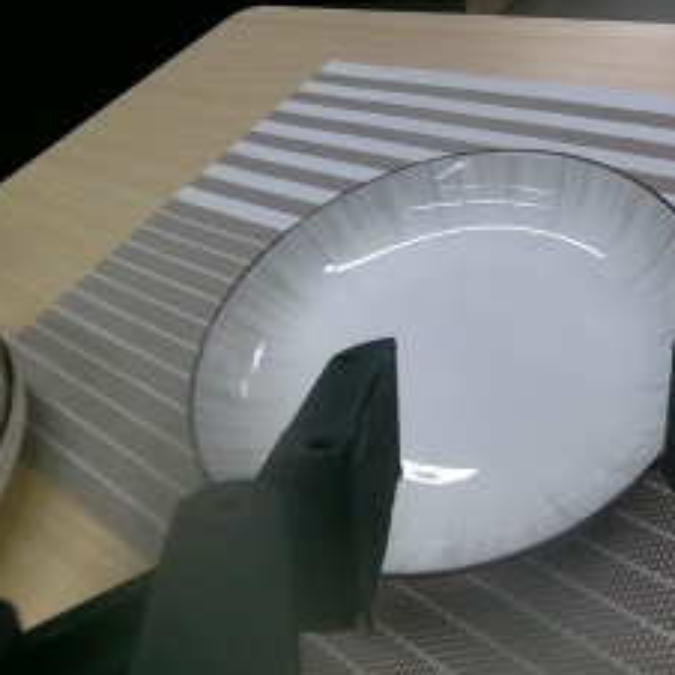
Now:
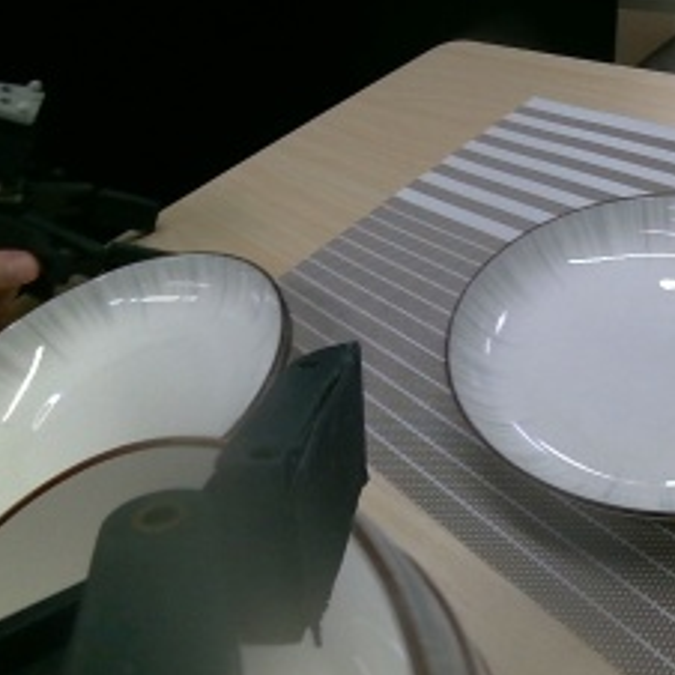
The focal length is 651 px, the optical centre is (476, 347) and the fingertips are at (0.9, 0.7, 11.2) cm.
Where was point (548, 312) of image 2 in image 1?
[332, 316]
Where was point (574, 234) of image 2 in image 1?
[355, 217]
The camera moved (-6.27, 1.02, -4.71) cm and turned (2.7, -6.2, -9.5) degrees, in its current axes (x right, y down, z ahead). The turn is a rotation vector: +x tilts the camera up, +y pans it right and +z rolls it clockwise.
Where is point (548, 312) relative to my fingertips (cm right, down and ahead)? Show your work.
Match in image 1: (332, 316)
Lens distortion: small
Without the rotation = (332, 316) rotated by (-2.7, 6.2, 9.5) degrees = (409, 330)
Parallax in x = 409 - 548 = -139 px
Pixels from centre = 409 - 476 = -67 px
Depth = (focal length * move right - pixels from centre * move ahead) / parallax = (651 * (-6.27) - (-67) * (-4.71)) / (-139) = (-4081.77 - 315.57) / (-139) = -4397.34 / (-139) = 31.6 cm
Right of the camera = (x - centre x) * depth / focal length = (548 - 476) * 31.6 / 651 = 3.5 cm
Down from the camera = (y - centre y) * depth / focal length = (312 - 347) * 31.6 / 651 = -1.7 cm
Offset = (right, down, depth) - fingertips = (3.5, -1.7, 31.6) - (0.9, 0.7, 11.2) = (2.6, -2.4, 20.4) cm
Is that point where the fingertips would close? no
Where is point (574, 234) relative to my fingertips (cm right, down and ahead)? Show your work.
Match in image 1: (355, 217)
Lens distortion: small
Without the rotation = (355, 217) rotated by (-2.7, 6.2, 9.5) degrees = (447, 238)
Parallax in x = 447 - 574 = -127 px
Pixels from centre = 447 - 476 = -29 px
Depth = (focal length * move right - pixels from centre * move ahead) / parallax = (651 * (-6.27) - (-29) * (-4.71)) / (-127) = (-4081.77 - 136.59) / (-127) = -4218.36 / (-127) = 33.2 cm
Right of the camera = (x - centre x) * depth / focal length = (574 - 476) * 33.2 / 651 = 5.0 cm
Down from the camera = (y - centre y) * depth / focal length = (234 - 347) * 33.2 / 651 = -5.8 cm
Offset = (right, down, depth) - fingertips = (5.0, -5.8, 33.2) - (0.9, 0.7, 11.2) = (4.1, -6.5, 22.0) cm
Is that point where the fingertips would close? no
